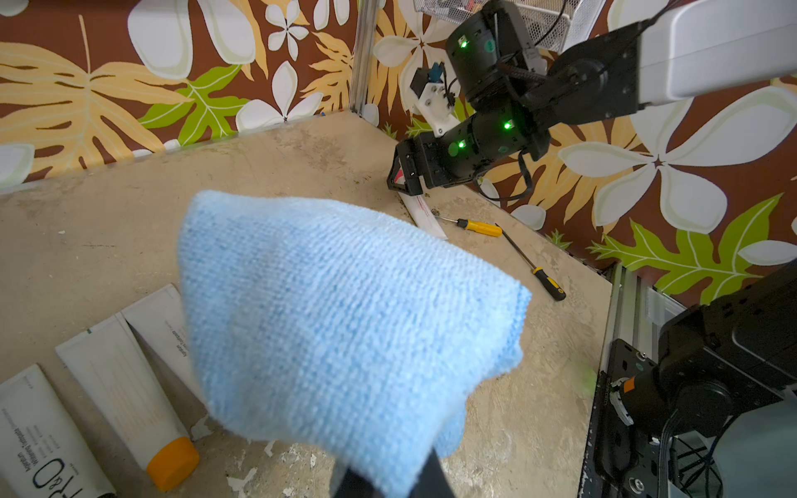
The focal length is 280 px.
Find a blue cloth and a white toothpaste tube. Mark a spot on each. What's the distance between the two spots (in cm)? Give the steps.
Blue cloth: at (353, 324), depth ≈ 6.6 cm
White toothpaste tube: at (73, 472), depth ≈ 19.5 cm
Difference across the image ≈ 25.4 cm
Depth difference = 19.5 - 6.6 = 12.9 cm
Total distance = sqrt(difference across the image^2 + depth difference^2) = sqrt(25.4^2 + 12.9^2) = 28.5 cm
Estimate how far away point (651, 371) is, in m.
0.33
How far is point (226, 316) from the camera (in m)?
0.07
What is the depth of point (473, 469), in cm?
27.9
